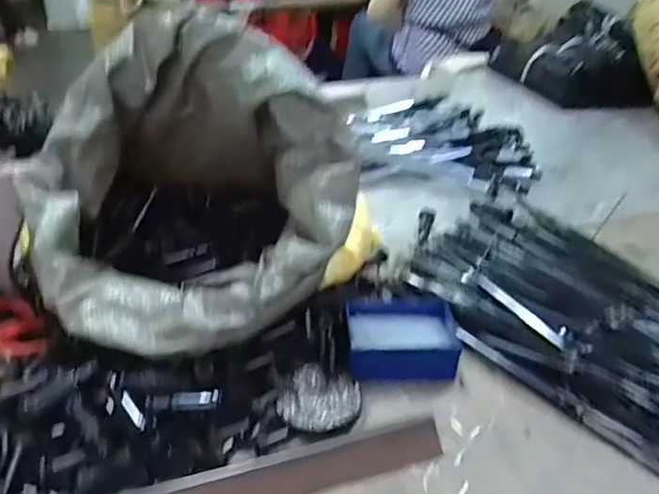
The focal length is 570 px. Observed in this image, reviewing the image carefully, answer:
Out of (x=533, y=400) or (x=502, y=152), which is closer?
(x=533, y=400)

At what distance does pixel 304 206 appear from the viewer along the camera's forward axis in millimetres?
548

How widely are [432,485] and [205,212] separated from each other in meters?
0.413

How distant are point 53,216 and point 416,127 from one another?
740mm

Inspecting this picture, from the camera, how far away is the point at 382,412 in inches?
21.15

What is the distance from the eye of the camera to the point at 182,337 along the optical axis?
1.620 ft

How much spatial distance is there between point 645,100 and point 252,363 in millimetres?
1317

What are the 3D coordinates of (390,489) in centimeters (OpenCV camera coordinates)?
(5.0, 20.1, 46.9)

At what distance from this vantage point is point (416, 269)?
2.397ft

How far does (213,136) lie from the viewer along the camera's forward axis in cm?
62.4

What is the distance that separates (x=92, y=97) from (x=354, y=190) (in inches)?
11.11

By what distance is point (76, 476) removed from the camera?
0.430 meters

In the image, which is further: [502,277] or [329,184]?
[502,277]

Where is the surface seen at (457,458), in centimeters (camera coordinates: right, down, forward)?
(11.2, 18.6, 50.0)

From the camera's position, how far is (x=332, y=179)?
1.805ft

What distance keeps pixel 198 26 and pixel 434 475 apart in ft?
1.566

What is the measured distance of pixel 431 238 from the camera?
0.785 metres

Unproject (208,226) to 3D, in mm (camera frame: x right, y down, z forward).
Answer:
(-147, -25, 686)

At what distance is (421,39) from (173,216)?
237.9 cm

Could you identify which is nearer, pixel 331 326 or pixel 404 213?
pixel 331 326

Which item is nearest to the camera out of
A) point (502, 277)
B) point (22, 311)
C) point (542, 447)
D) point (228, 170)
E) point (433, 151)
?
point (542, 447)

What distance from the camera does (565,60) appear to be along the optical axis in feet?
5.026

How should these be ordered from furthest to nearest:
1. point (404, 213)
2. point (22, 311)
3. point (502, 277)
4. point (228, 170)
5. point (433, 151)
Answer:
1. point (433, 151)
2. point (404, 213)
3. point (228, 170)
4. point (502, 277)
5. point (22, 311)
